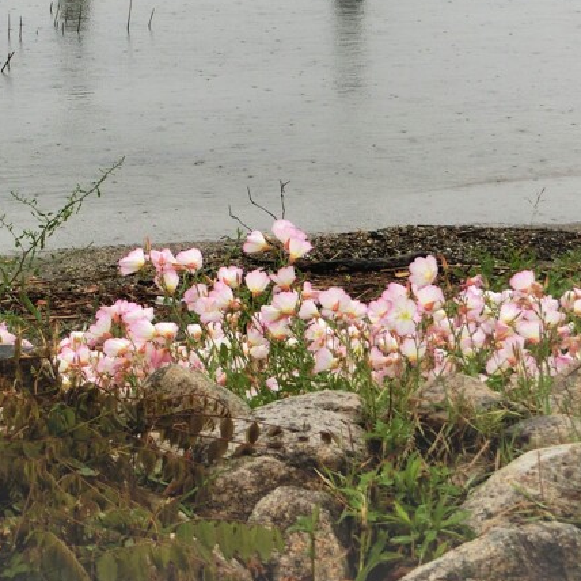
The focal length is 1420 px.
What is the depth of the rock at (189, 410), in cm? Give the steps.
Opposite edges: (141, 389), (249, 425)
Physical size ≈ 29.1 cm
Size in the image = sqrt((249 - 141)^2 + (425 - 389)^2) = 114 px
Depth = focal length * physical size / size in the image = 1420 * 29.1 / 114 = 362.5 cm
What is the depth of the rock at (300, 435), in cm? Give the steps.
Opposite edges: (248, 430), (365, 430)
Physical size ≈ 29.5 cm
Size in the image = 365 - 248 = 117 px
Depth = focal length * physical size / size in the image = 1420 * 29.5 / 117 = 358.0 cm
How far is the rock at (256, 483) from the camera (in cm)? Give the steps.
Opposite edges: (206, 514), (294, 466)
Physical size ≈ 23.9 cm
Size in the image = sqrt((294 - 206)^2 + (514 - 466)^2) = 100 px
Depth = focal length * physical size / size in the image = 1420 * 23.9 / 100 = 339.4 cm
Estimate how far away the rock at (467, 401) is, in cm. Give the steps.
Opposite edges: (412, 403), (508, 403)
Physical size ≈ 25.7 cm
Size in the image = 508 - 412 = 96 px
Depth = focal length * physical size / size in the image = 1420 * 25.7 / 96 = 380.1 cm
